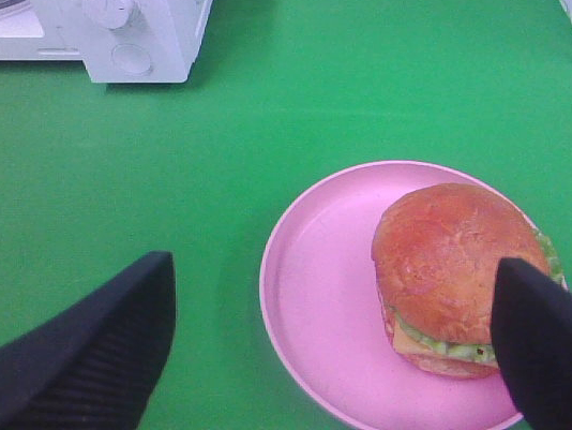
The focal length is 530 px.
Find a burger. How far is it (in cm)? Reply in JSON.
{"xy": [450, 265], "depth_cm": 29.5}
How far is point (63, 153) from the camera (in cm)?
47.8
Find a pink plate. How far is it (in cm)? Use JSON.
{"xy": [312, 285], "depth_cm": 38.1}
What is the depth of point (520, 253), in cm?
29.9
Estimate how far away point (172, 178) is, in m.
0.46
